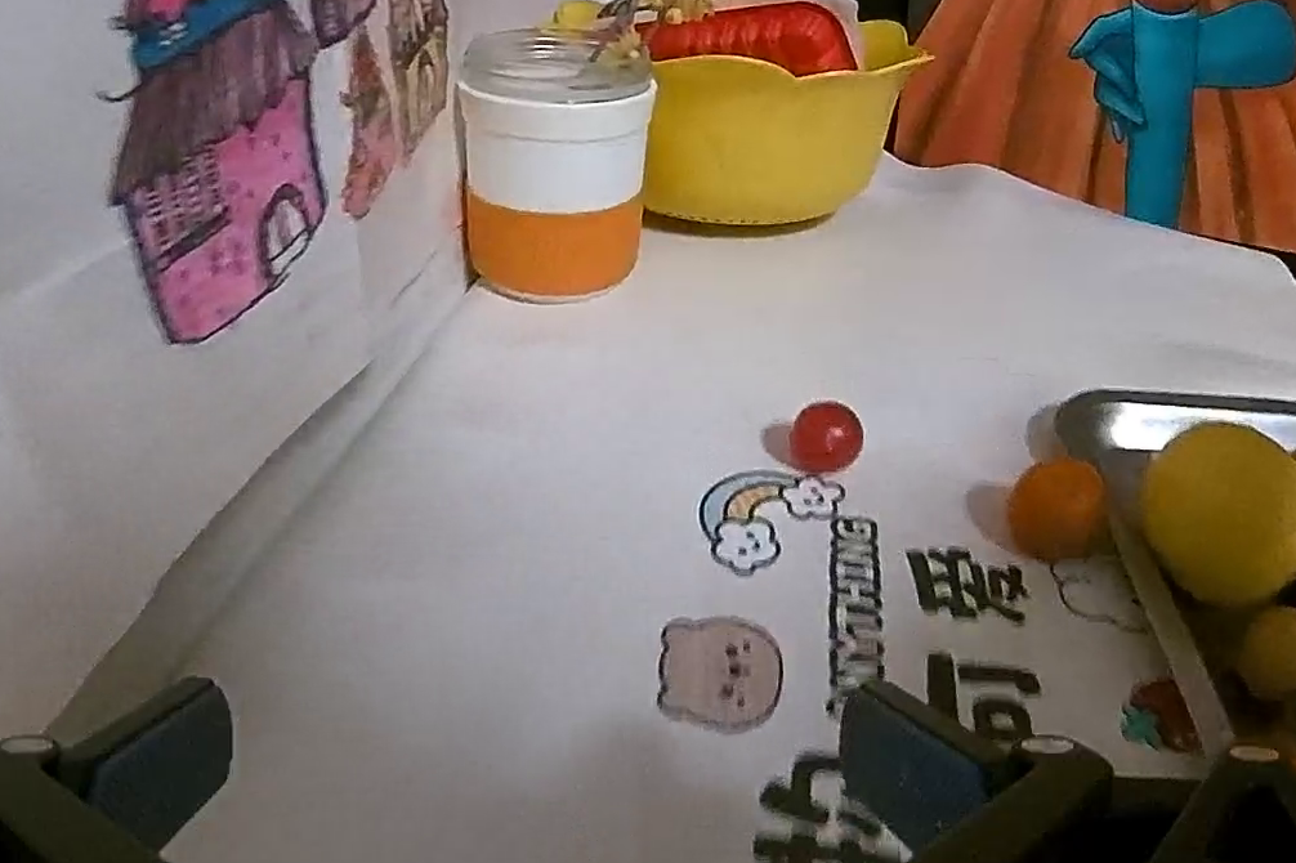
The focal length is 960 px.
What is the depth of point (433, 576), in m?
0.263
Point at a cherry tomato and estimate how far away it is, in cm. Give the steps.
Location: (829, 438)
Edges: (811, 475), (839, 402)
Size in pixels = sqrt((839 - 811)**2 + (475 - 402)**2) = 78 px
Physical size ~ 2.5 cm
Distance from the camera = focal length * physical size / size in pixels = 960 * 2.5 / 78 = 30.8 cm
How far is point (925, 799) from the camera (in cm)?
11.5
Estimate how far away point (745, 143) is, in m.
0.419
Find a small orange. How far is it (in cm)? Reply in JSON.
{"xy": [1060, 508], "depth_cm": 25.3}
